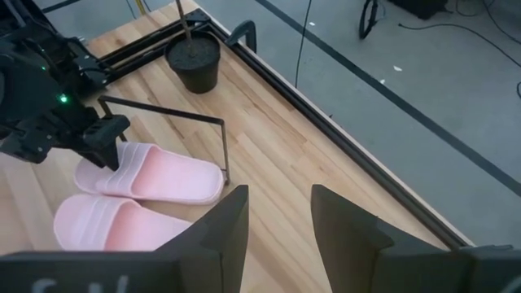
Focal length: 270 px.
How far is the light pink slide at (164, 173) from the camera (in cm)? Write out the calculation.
Physical span ≈ 26.4 cm
Opposite edges: (78, 165), (223, 179)
Apparent span = √((223 − 78)² + (179 − 165)²) = 146 px
Depth = focal length × physical span / apparent span = 270 × 26.4 / 146 = 48.8 cm
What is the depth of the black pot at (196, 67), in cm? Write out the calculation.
Physical span ≈ 10.5 cm
Opposite edges: (175, 72), (219, 50)
Apparent span = √((219 − 175)² + (72 − 50)²) = 49 px
Depth = focal length × physical span / apparent span = 270 × 10.5 / 49 = 57.9 cm
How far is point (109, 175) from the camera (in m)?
0.44
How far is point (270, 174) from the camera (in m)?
0.54
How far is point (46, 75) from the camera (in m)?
0.27
